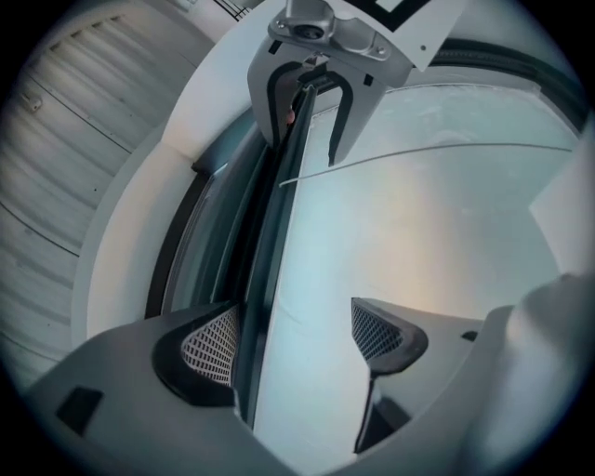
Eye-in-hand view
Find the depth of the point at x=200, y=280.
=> about 7.5 centimetres
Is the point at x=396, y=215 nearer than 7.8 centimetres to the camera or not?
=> nope
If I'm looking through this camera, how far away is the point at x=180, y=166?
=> about 59.8 centimetres
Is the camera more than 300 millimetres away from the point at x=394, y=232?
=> nope
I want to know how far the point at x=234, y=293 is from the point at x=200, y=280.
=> about 2.3 centimetres
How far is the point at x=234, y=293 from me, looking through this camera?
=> about 8.3 centimetres
